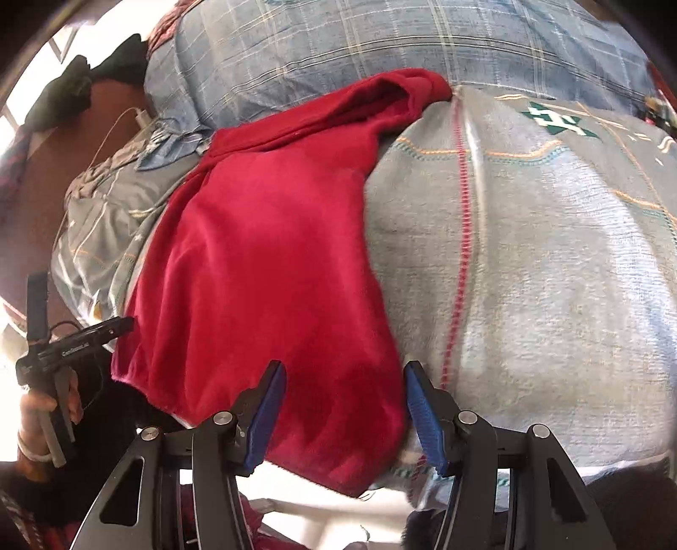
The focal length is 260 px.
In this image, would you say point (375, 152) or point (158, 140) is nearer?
point (375, 152)

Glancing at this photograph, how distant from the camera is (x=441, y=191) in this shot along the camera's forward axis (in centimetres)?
15.1

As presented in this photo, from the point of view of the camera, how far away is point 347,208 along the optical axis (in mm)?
151

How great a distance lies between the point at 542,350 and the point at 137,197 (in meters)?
0.655

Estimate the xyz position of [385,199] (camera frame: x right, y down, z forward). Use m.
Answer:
(0.030, -0.066, 0.163)

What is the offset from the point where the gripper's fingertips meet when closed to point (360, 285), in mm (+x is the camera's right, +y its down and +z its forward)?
(9, -43, 1)

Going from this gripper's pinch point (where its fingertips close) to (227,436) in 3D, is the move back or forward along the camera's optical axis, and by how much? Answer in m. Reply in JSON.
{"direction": "back", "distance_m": 0.062}

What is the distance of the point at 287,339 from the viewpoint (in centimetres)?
13.5

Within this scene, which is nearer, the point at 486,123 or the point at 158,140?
the point at 486,123

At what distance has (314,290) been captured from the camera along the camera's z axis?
141 mm

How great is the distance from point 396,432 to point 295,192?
0.166 metres

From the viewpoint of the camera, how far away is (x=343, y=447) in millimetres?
103

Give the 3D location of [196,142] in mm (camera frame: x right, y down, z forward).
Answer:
(-349, -378, 475)

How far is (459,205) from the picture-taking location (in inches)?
5.62

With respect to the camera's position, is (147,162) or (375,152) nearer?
(375,152)

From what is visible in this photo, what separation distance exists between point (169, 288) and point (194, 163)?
0.475 m

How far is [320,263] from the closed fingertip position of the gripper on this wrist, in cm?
6.0

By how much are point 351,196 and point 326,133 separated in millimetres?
141

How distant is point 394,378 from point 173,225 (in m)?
0.310

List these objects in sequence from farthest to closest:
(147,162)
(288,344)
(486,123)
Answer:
(147,162) → (486,123) → (288,344)

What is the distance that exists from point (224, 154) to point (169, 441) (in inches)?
14.89

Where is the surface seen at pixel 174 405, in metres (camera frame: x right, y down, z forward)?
(-0.128, 0.082, 0.158)

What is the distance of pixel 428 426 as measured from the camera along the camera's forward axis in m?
0.076

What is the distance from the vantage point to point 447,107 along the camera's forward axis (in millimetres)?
204

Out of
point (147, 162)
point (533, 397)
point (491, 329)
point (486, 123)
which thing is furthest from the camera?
point (147, 162)

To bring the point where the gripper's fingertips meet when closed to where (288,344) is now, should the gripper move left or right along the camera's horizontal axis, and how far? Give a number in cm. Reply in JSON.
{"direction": "left", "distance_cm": 2.9}

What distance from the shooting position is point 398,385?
0.110 meters
